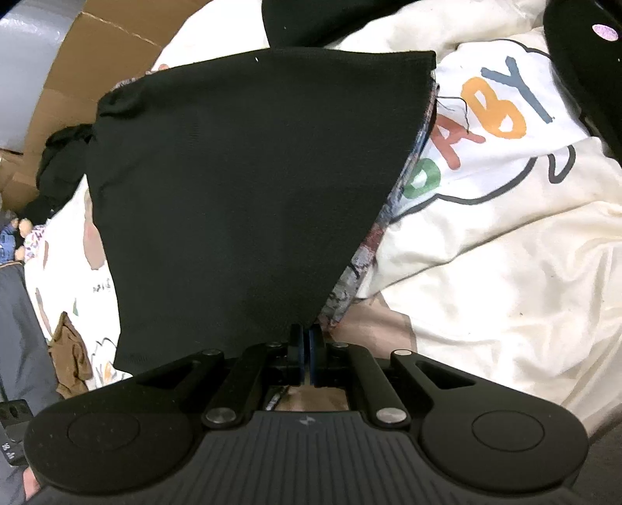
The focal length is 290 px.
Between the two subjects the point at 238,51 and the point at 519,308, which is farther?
the point at 238,51

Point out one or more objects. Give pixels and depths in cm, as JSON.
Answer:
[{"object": "cream blanket", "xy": [485, 241], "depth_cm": 13.2}]

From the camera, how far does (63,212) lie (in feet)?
1.79

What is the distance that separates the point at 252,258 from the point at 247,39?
0.25 meters

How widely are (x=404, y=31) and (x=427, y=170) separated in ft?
0.35

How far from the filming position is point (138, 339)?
0.845 feet

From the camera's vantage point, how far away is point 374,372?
74 millimetres

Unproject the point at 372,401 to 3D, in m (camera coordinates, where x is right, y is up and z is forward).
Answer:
(0.015, -0.032, 0.060)

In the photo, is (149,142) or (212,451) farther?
(149,142)

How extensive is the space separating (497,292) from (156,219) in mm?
291

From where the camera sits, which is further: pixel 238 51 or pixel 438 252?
pixel 238 51

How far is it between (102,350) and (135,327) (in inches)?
8.15

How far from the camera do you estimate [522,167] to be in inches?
4.60

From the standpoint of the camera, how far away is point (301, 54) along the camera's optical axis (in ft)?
0.54

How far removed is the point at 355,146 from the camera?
15.1 centimetres

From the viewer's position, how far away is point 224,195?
0.687ft

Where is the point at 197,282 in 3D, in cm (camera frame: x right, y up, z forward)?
(-9.1, -1.5, 22.2)

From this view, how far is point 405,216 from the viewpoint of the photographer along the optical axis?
14.7cm
